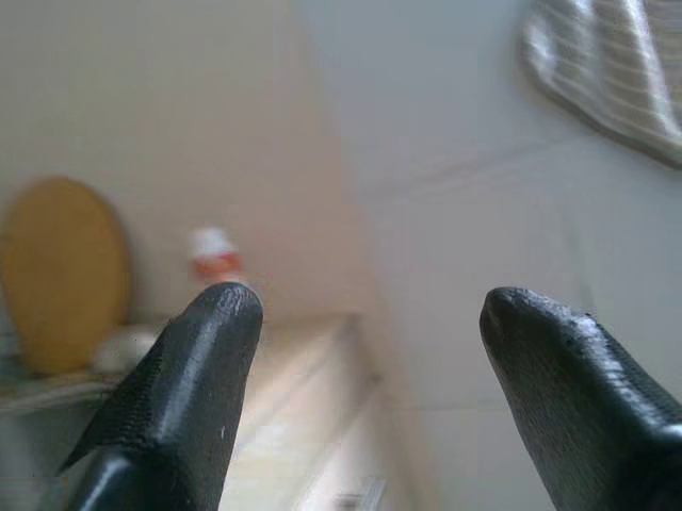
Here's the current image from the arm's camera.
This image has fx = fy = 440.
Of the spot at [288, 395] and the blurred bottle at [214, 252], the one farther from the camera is the blurred bottle at [214, 252].
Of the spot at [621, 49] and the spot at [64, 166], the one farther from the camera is the spot at [64, 166].
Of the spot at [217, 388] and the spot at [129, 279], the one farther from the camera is the spot at [129, 279].
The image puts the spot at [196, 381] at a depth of 6.4 cm.
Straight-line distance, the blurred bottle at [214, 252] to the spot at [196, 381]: 67.5 cm.
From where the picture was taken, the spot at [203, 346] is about 7.0 cm away.
